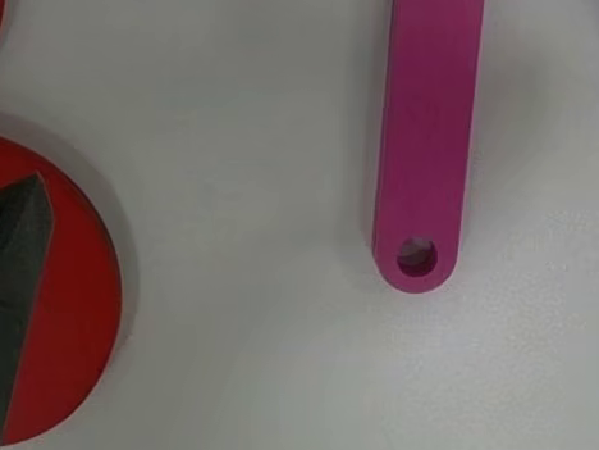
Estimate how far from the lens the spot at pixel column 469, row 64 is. About 171 mm.
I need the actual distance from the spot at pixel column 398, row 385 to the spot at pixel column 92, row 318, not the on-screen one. That's roughly 72 mm.
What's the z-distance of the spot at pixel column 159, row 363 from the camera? I'd say 192 mm.
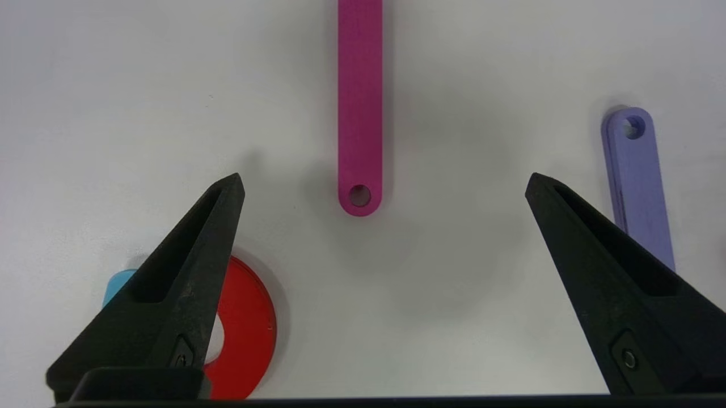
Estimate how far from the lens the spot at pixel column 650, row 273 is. About 80 mm.
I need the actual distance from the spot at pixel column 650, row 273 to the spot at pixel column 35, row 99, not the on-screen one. That's roughly 229 mm.
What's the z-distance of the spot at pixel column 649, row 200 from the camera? I'd say 154 mm.
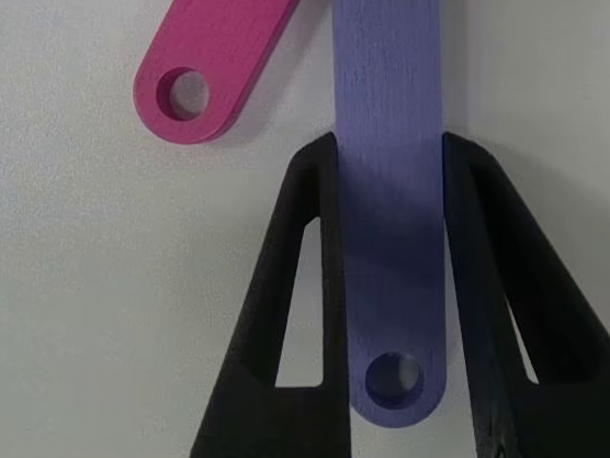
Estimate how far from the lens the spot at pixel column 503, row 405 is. About 79 mm.
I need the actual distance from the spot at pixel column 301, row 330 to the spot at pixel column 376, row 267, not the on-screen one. That's roughly 23 mm.
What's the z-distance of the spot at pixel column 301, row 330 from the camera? I'd say 131 mm.
